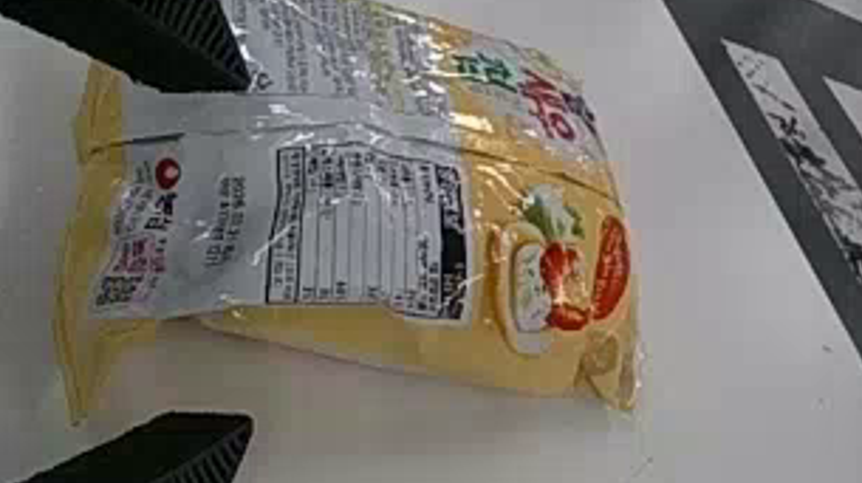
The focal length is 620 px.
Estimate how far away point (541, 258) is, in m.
0.224
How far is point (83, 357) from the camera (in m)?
0.169
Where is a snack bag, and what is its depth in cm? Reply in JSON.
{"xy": [363, 213], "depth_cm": 19.1}
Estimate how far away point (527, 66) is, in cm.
28.4
